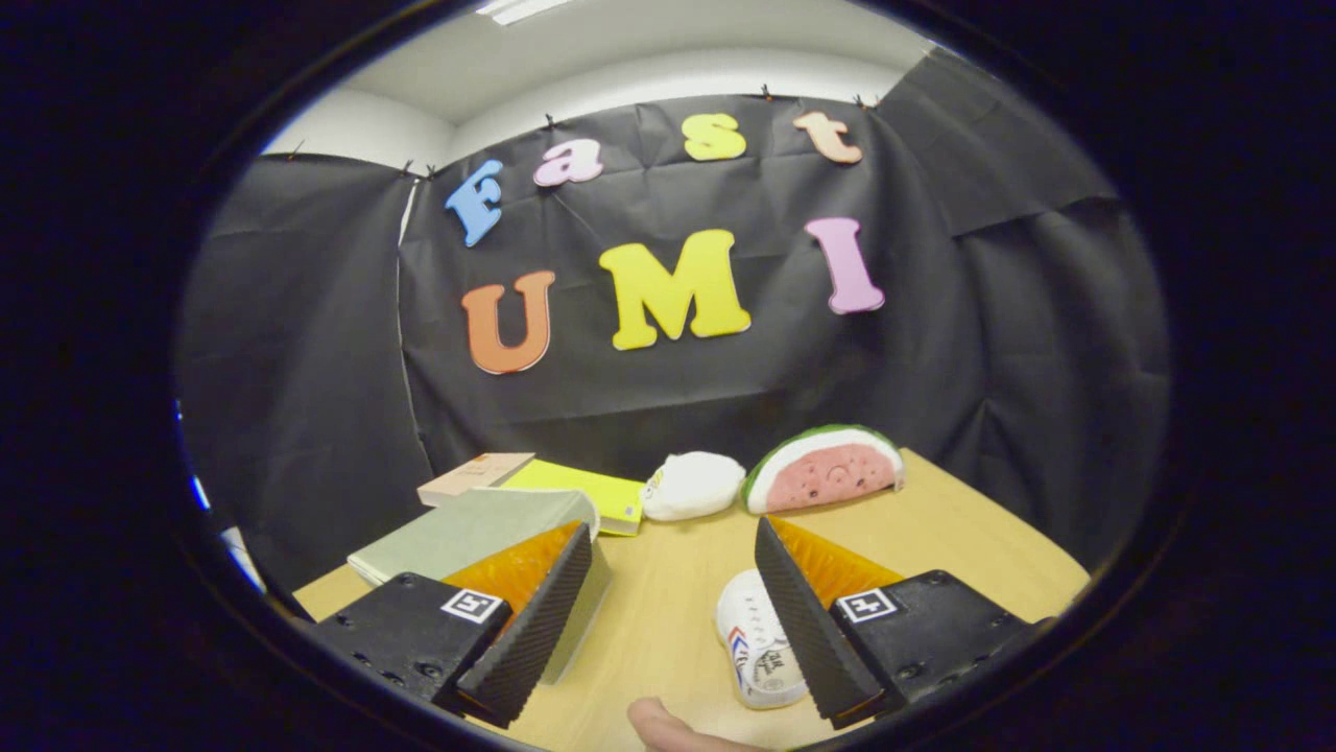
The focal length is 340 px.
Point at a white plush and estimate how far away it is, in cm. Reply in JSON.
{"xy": [692, 487], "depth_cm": 50.3}
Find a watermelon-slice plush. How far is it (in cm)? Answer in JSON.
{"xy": [825, 470], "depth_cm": 47.3}
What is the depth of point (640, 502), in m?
0.518
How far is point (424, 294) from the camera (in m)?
0.803
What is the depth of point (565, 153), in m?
0.729
